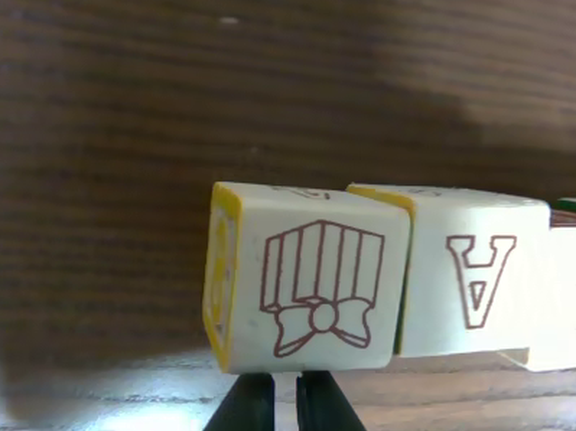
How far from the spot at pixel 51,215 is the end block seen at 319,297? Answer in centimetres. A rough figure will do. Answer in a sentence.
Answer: In the real scene, the end block seen at 319,297 and the spot at pixel 51,215 are separated by 6 cm, point to point.
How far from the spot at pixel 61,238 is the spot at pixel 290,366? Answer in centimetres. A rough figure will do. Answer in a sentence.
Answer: In the real scene, the spot at pixel 290,366 and the spot at pixel 61,238 are separated by 5 cm, point to point.
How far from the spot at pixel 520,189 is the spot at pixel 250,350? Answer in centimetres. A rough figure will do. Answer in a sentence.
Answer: In the real scene, the spot at pixel 250,350 and the spot at pixel 520,189 are separated by 9 cm, point to point.
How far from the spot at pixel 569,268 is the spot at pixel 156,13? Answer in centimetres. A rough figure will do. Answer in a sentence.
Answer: In the real scene, the spot at pixel 156,13 and the spot at pixel 569,268 are separated by 10 cm, point to point.
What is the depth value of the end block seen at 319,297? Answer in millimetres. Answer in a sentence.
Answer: Seen from the camera, the end block seen at 319,297 lies at a depth of 76 mm.
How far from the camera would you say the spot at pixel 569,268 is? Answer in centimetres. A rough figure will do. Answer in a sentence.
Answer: The camera is separated from the spot at pixel 569,268 by 9 cm.
